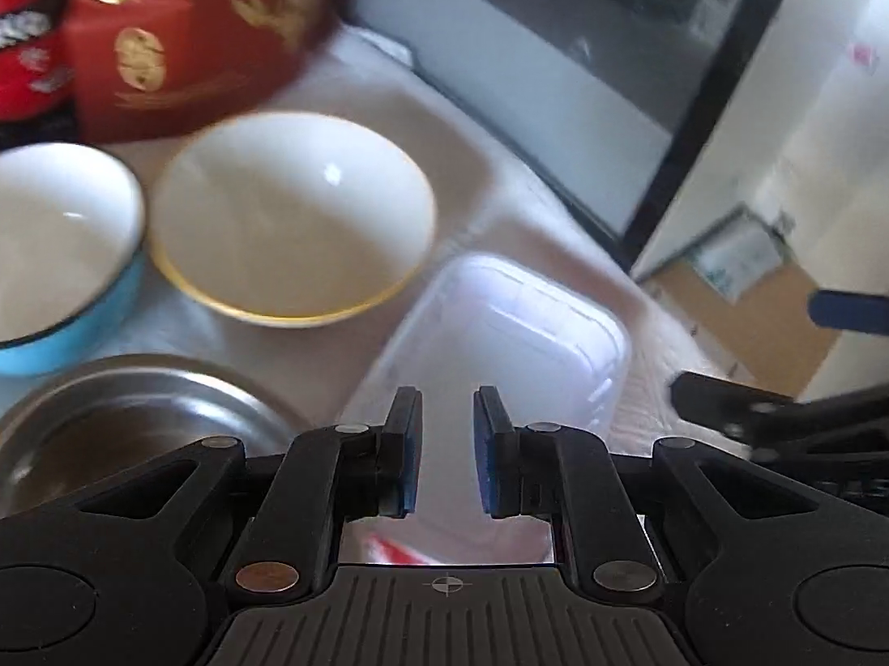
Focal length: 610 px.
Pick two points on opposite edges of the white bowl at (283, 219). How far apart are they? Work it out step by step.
True span ≈ 14.6 cm
Opposite edges: (152, 219), (435, 219)
Span in pixels = 435 − 152 = 283 px
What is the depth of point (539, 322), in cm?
35.0
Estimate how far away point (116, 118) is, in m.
0.382
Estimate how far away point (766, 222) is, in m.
0.480
